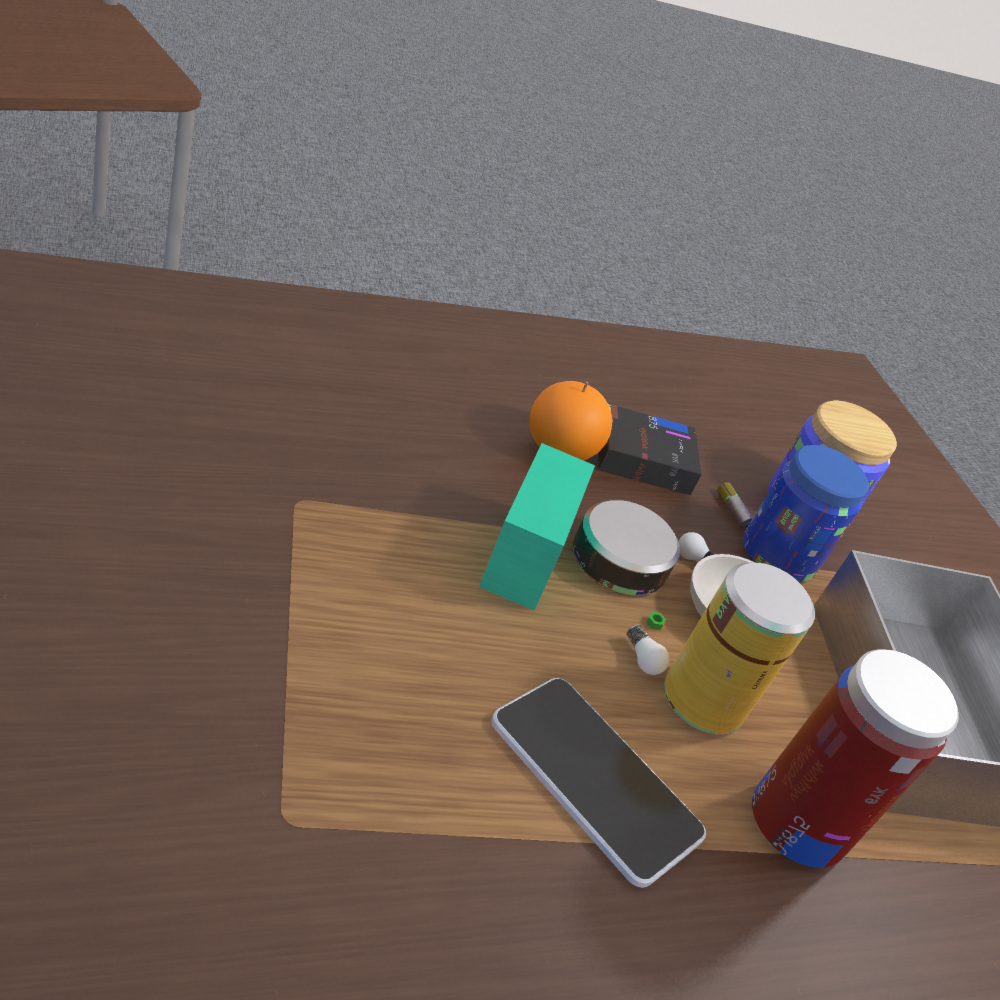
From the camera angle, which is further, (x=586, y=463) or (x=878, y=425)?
(x=878, y=425)

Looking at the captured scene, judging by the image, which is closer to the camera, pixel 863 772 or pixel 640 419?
pixel 863 772

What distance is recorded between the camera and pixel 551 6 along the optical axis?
4.577 metres

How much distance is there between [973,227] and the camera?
4.011 metres

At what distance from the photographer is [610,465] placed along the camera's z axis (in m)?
1.000

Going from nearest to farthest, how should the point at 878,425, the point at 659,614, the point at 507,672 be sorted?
the point at 507,672, the point at 659,614, the point at 878,425

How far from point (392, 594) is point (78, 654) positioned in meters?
0.225

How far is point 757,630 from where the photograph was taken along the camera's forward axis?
0.726m

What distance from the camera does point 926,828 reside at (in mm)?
791

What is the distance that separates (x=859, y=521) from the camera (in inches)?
41.95

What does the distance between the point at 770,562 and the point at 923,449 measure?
0.369m

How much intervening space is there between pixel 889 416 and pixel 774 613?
602mm

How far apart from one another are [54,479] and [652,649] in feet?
1.519

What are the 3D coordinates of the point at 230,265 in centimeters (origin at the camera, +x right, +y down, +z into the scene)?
(-59.5, -51.7, 238.9)

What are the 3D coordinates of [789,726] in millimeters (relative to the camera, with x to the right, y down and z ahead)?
(222, 173, 828)

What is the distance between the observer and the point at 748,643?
28.91 inches

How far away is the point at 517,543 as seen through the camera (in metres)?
0.809
